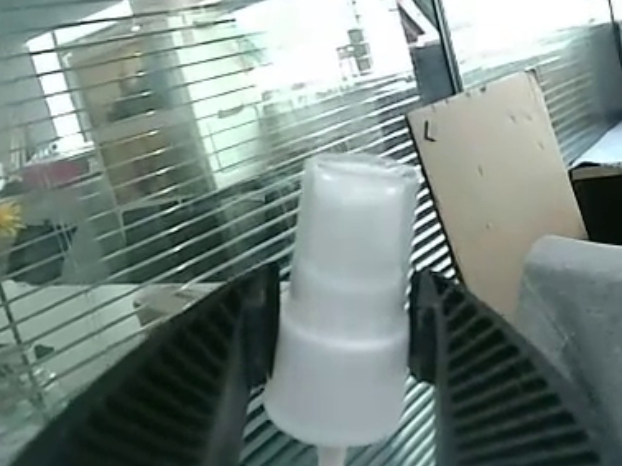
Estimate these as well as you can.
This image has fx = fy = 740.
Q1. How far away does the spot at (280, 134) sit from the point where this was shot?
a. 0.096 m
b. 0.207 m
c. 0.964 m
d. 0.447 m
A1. c.

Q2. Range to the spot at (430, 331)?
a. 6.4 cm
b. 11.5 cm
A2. b.

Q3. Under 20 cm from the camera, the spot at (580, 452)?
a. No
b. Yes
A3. b.

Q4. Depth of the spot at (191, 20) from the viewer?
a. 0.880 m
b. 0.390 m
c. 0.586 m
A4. a.

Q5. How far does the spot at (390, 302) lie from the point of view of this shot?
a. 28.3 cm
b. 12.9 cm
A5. b.

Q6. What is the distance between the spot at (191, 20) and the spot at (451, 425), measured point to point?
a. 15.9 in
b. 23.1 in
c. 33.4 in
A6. c.

